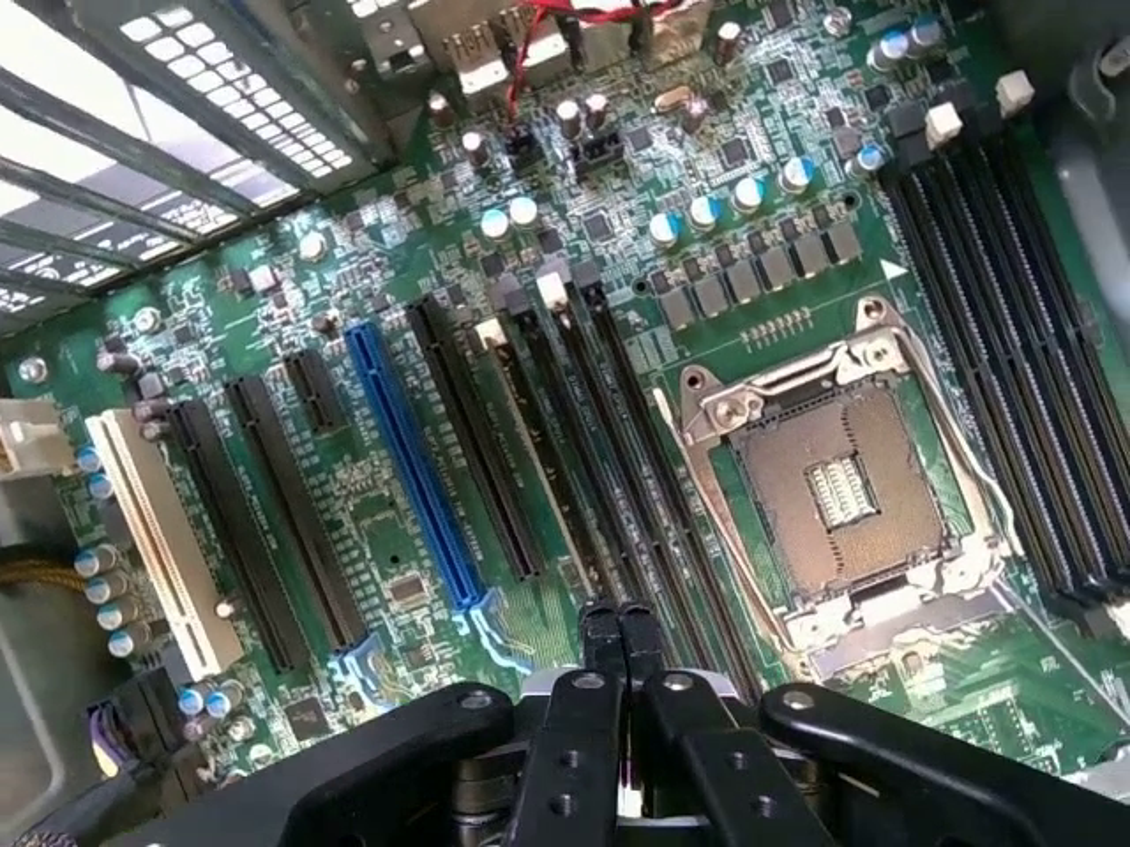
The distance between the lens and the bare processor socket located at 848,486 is 21 cm.
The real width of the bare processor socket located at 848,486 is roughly 5 cm.
